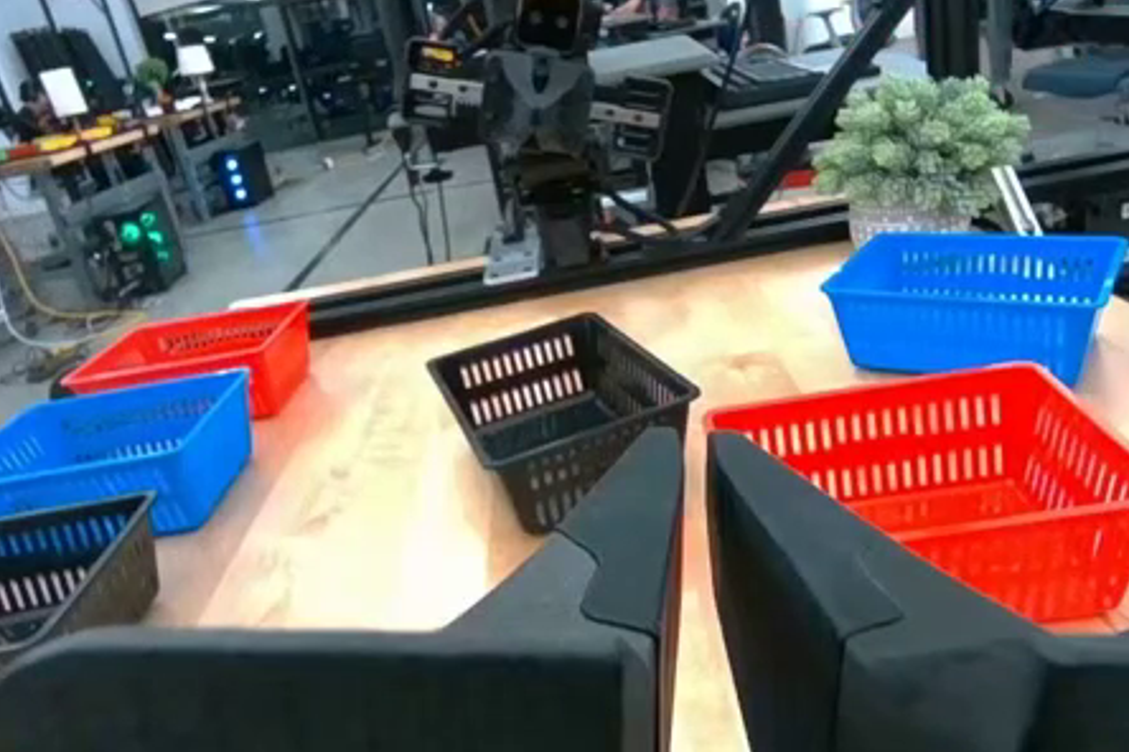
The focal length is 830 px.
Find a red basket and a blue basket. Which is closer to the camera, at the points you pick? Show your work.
Red basket: pixel (970, 461), depth ≈ 37.9 cm
Blue basket: pixel (952, 301), depth ≈ 45.1 cm
Comparison: 37.9 < 45.1
Answer: red basket
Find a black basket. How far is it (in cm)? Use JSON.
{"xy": [558, 389], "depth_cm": 53.5}
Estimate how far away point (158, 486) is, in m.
0.451
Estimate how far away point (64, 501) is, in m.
0.447
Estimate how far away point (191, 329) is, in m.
0.678
